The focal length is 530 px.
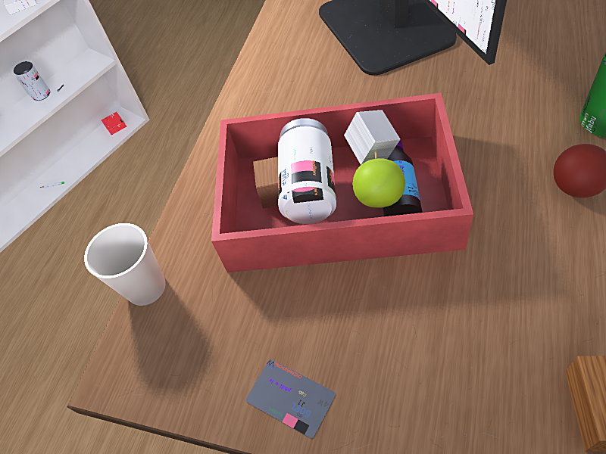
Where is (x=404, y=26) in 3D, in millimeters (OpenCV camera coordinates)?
(172, -338, 896)

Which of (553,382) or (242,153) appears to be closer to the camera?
(553,382)

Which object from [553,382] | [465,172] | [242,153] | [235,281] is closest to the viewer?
[553,382]

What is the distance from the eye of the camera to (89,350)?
163.5cm

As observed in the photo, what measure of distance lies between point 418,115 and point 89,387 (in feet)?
1.77

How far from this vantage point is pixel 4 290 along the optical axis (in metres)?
1.81

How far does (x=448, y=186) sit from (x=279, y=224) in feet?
0.73

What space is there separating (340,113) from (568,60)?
0.38m

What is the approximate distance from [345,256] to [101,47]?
5.394 feet

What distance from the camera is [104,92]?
2142 millimetres

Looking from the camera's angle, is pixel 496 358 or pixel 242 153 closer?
pixel 496 358

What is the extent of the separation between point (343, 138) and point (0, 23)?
4.571 ft

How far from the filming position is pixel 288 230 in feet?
2.01

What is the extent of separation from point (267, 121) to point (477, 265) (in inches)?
13.10

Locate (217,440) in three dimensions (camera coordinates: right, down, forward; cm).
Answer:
(-9.1, 22.7, 56.4)

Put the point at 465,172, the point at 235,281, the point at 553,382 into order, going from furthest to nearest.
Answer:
the point at 465,172 > the point at 235,281 > the point at 553,382

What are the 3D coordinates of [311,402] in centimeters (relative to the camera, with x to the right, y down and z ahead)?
(0.9, 19.0, 57.2)

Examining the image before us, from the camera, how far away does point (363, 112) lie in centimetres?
66.0

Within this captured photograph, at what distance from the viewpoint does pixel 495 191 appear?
2.282 ft

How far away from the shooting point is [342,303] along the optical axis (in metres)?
0.63

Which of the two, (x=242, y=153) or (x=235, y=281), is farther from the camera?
(x=242, y=153)

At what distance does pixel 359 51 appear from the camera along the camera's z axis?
2.871 feet

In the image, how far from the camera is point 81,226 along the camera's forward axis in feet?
6.30
